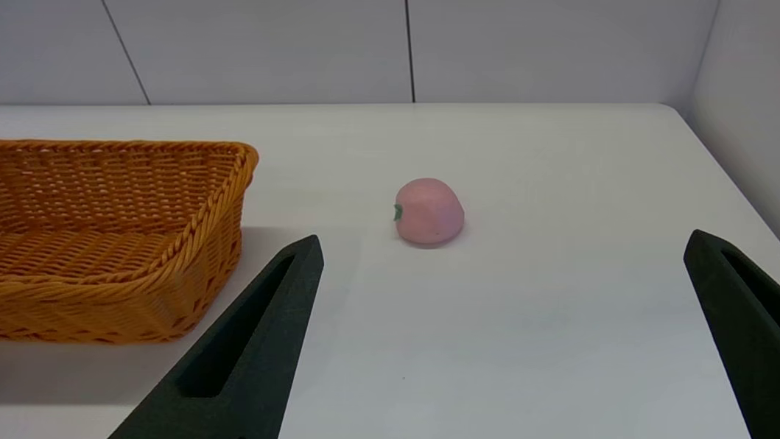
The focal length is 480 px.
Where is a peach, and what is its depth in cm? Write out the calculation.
Position in the image: (429, 210)
Endpoints: (429, 177), (429, 247)
Apparent size = 247 - 177 = 70 px
True size: about 6.4 cm
Distance from the camera = focal length * true size / apparent size = 480 * 6.4 / 70 = 43.9 cm
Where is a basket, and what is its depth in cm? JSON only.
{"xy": [112, 235], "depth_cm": 45.0}
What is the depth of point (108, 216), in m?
0.447
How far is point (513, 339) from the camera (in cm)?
35.4
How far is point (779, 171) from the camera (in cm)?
47.6
